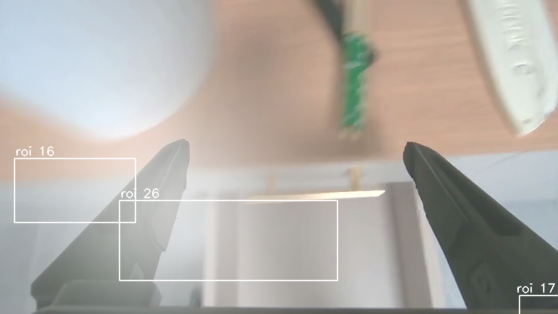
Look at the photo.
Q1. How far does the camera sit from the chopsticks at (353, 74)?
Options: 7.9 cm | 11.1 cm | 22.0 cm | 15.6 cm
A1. 22.0 cm

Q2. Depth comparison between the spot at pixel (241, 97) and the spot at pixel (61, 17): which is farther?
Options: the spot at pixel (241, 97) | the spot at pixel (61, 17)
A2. the spot at pixel (241, 97)

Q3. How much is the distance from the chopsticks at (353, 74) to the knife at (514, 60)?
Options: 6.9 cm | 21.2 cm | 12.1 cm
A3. 12.1 cm

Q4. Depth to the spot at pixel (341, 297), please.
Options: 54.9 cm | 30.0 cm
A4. 54.9 cm

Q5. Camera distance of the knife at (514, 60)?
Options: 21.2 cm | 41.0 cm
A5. 21.2 cm

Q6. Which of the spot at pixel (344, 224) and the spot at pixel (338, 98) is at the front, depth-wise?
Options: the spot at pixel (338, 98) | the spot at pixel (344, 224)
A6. the spot at pixel (338, 98)

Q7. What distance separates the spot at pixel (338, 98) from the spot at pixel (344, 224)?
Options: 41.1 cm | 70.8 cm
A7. 41.1 cm

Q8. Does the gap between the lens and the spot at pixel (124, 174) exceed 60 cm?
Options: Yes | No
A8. No

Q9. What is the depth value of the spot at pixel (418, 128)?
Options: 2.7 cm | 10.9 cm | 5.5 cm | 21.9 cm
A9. 21.9 cm

